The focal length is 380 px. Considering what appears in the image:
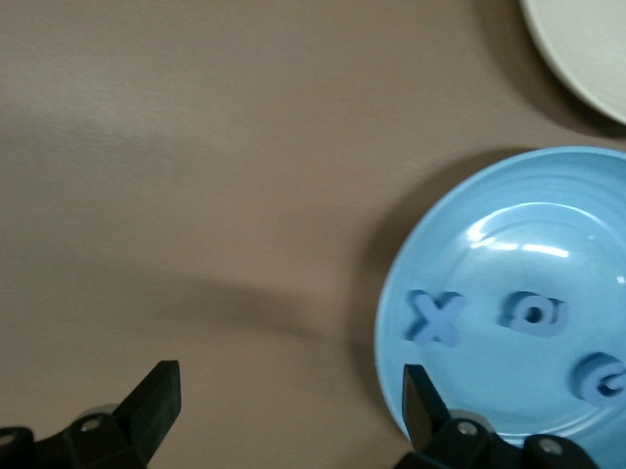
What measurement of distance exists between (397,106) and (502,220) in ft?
0.284

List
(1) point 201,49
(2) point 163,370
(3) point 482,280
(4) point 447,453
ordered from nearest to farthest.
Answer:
(4) point 447,453
(2) point 163,370
(1) point 201,49
(3) point 482,280

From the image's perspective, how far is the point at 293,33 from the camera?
199 mm

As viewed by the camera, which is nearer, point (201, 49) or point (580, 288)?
point (201, 49)

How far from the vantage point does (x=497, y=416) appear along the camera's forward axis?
0.231 metres

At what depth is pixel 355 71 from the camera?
0.203 metres

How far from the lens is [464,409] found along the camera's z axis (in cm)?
22.9

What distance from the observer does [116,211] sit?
0.209 meters

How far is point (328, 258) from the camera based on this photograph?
21.8 cm

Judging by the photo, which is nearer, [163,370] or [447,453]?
[447,453]

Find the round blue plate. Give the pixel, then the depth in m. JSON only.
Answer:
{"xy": [509, 210], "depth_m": 0.211}

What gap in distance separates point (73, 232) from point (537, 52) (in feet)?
0.900

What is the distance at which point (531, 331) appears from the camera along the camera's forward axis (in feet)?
0.717

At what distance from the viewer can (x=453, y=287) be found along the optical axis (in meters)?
0.218

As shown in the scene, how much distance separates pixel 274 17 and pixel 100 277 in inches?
6.78

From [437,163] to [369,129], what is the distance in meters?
0.043

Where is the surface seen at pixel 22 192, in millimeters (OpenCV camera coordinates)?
(-160, -25, 205)

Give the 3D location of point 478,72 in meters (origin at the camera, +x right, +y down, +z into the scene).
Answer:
(0.089, -0.091, 0.205)
